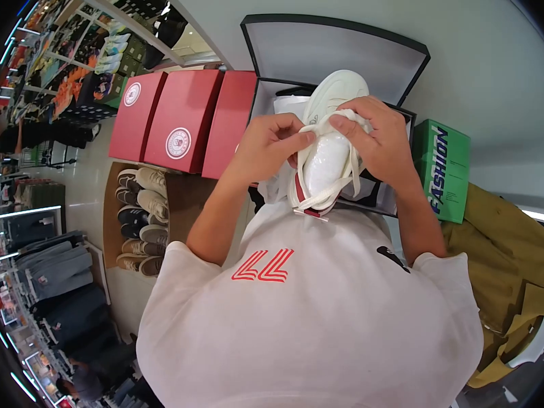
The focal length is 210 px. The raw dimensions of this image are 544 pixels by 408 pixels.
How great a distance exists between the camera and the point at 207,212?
327mm

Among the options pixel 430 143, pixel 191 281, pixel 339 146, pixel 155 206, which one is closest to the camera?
pixel 339 146

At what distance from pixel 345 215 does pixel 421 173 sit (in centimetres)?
43.5

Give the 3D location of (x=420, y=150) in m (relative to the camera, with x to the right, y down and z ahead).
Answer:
(0.510, -0.185, 0.568)

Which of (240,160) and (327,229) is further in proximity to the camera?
(327,229)

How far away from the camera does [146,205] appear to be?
93.1 centimetres

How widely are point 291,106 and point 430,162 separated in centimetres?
49.8

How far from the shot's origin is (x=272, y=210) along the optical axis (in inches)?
18.37

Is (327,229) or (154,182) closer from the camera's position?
(327,229)

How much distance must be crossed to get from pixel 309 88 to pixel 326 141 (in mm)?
167

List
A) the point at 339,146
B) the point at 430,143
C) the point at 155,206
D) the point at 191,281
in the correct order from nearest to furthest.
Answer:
the point at 339,146 → the point at 191,281 → the point at 430,143 → the point at 155,206

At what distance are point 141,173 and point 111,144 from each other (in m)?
0.341

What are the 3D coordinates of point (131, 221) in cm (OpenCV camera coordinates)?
(-87.3, 10.7, 107.8)

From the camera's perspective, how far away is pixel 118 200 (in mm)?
988

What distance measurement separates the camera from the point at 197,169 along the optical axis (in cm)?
59.9

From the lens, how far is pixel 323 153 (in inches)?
10.76

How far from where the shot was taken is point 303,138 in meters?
0.262

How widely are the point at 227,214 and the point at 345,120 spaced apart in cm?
21.6

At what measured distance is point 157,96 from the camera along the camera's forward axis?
0.566 meters

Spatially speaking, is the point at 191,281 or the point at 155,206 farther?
the point at 155,206

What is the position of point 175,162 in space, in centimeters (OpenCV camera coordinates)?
(-29.4, -12.6, 58.1)

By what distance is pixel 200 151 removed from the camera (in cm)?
57.2

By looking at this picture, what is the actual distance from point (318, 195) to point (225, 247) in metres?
0.189
